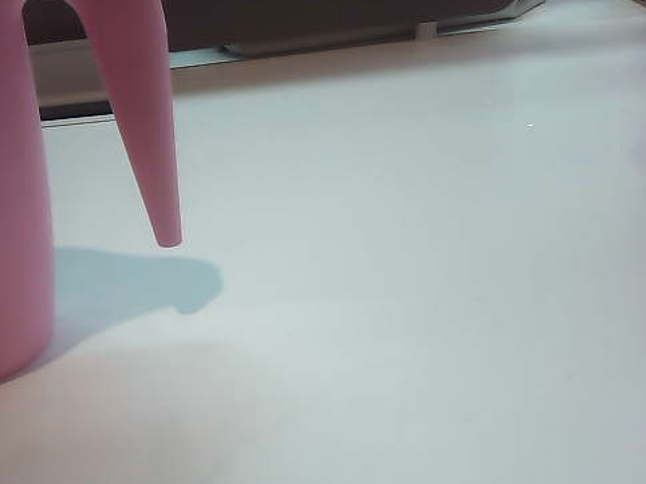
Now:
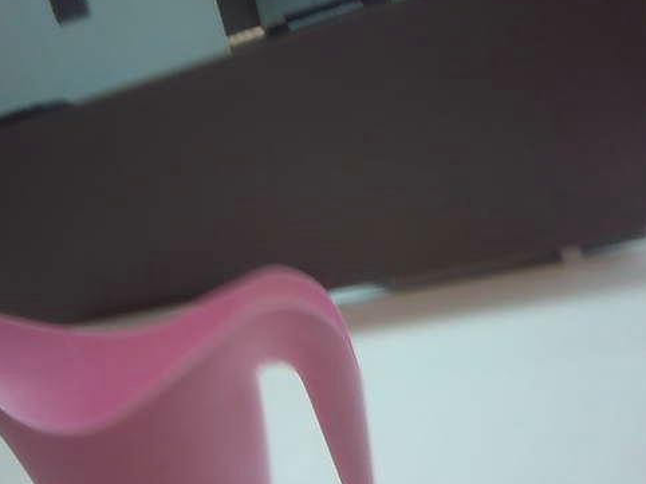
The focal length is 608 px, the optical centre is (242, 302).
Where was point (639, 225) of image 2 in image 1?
[497, 7]
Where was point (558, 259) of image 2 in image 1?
[412, 36]
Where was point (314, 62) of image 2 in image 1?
out of view
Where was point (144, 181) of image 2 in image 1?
out of view
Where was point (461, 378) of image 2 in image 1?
[298, 134]
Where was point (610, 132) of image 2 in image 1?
out of view
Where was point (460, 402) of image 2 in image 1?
[293, 154]
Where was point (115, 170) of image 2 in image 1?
out of view
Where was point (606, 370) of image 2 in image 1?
[443, 128]
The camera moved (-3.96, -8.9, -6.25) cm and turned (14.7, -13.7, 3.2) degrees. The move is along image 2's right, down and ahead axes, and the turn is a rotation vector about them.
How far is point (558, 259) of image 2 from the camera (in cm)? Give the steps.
Same point in image 1: (412, 36)
Lens distortion: small
Without the rotation = (412, 36) rotated by (-14.7, 13.7, -3.2) degrees = (551, 178)
Disparity in y = 178 - 259 = -81 px
Pixels from centre = 178 - 302 = -124 px
Depth = (focal length * move down - pixels from centre * move ahead) / disparity = (608 * (-8.9) - (-124) * (-6.25)) / (-81) = (-5411.2 - 775) / (-81) = -6186.2 / (-81) = 76.4 cm
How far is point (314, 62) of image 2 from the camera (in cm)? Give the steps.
Same point in image 1: out of view, so can't triangulate
Depth ~ 70.9 cm
